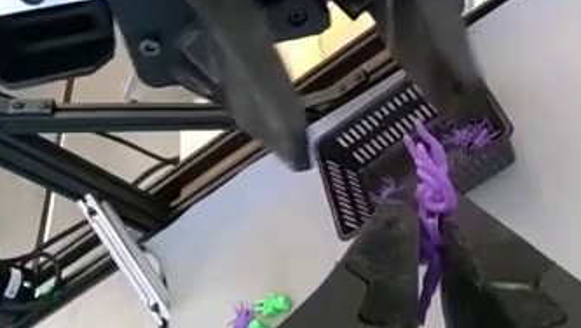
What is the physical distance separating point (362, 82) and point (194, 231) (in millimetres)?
246

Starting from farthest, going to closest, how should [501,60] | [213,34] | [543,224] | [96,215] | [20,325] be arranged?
[20,325] → [96,215] → [501,60] → [543,224] → [213,34]

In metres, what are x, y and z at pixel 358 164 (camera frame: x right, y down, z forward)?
(0.063, 0.000, 0.517)

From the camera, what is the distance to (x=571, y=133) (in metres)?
0.41

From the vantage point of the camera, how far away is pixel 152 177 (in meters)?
0.69

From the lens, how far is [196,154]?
68.9 centimetres

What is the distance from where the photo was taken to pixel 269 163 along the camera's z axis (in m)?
0.61

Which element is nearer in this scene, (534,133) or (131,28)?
(131,28)

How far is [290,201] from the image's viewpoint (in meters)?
0.57

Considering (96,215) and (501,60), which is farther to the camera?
(96,215)

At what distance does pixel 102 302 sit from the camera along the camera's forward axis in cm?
69.5

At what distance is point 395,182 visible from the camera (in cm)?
49.1

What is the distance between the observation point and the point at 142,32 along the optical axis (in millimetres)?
155

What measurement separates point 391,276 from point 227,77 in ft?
0.28

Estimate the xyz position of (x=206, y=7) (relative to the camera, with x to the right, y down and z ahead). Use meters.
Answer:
(-0.020, -0.037, 0.137)

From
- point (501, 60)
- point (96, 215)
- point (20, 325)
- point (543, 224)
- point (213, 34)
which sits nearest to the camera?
point (213, 34)

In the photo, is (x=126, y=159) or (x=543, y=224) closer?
(x=543, y=224)

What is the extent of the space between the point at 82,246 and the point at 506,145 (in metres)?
0.56

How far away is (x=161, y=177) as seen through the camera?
0.70 m

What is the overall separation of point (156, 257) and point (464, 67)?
0.56m

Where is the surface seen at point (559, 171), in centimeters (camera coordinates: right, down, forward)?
(20.0, 0.6, 40.2)

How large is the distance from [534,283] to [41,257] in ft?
2.64

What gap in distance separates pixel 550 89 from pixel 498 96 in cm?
4.6
